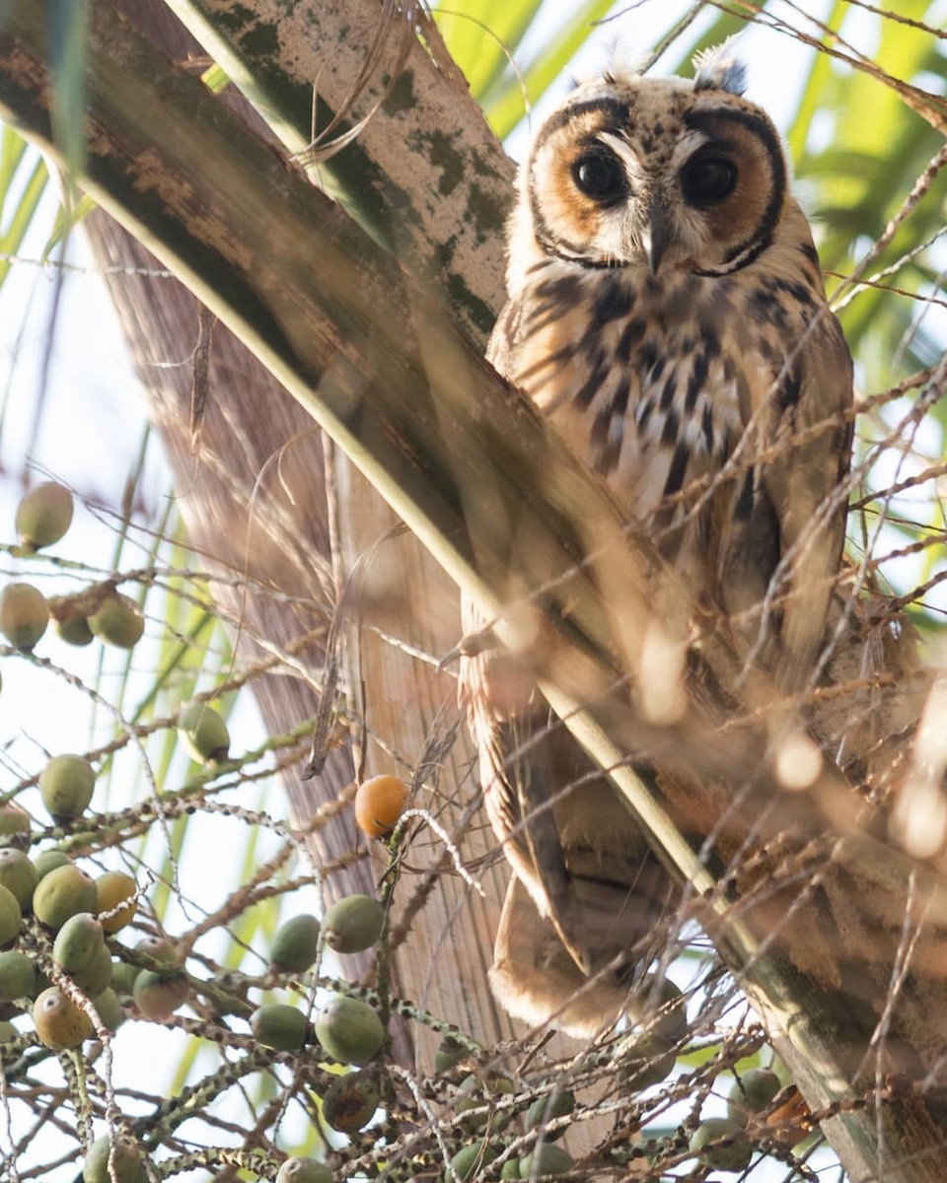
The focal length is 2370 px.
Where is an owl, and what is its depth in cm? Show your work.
Location: (682, 459)
Opposite edges: (582, 1034), (710, 54)
Size in pixels = √((710 − 582)² + (1034 − 54)²) = 988 px
True size ≈ 34.0 cm
Distance = focal length × true size ÷ size in pixels = 2370 × 34.0 ÷ 988 = 81.6 cm
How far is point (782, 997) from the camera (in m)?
0.60
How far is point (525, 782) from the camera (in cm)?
77.9
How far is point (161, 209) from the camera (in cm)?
54.4
